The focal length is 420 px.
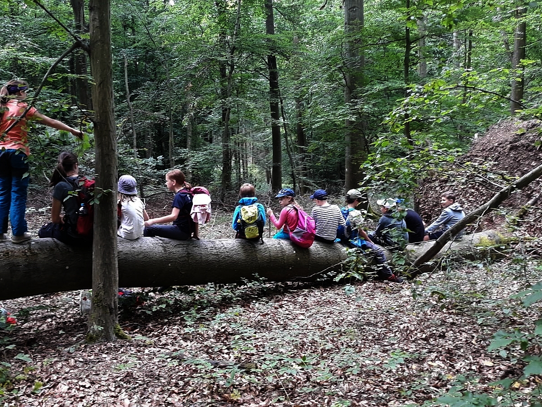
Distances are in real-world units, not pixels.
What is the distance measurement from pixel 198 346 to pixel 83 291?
1.68m

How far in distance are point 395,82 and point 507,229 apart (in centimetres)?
573

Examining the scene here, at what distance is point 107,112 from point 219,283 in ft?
10.5

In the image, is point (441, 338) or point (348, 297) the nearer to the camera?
point (441, 338)

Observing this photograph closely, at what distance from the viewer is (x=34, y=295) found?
5.15 m

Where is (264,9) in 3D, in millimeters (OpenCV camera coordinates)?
(-248, -6847, 14653)

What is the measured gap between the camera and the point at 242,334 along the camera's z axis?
16.5ft

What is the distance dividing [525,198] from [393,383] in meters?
8.01

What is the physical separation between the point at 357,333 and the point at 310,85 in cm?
840

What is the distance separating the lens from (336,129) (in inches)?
407

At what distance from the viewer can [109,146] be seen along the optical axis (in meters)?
4.59

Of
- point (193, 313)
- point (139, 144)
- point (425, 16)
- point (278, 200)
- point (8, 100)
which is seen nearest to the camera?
point (8, 100)

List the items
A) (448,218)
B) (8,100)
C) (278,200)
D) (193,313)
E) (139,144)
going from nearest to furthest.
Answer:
(8,100)
(193,313)
(448,218)
(278,200)
(139,144)

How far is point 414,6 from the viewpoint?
8967 mm

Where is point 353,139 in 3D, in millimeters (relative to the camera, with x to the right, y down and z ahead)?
(2032, -1568, 10365)

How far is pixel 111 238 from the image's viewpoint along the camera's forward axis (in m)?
4.66

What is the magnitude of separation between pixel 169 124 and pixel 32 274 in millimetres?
13154

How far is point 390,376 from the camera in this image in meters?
3.96

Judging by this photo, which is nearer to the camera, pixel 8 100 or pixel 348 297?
pixel 8 100

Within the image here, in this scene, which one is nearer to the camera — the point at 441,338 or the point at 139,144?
the point at 441,338

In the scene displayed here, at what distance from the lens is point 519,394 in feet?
11.3

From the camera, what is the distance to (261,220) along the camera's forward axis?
697cm

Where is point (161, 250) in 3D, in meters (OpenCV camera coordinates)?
(-1.57, 0.67, 5.87)
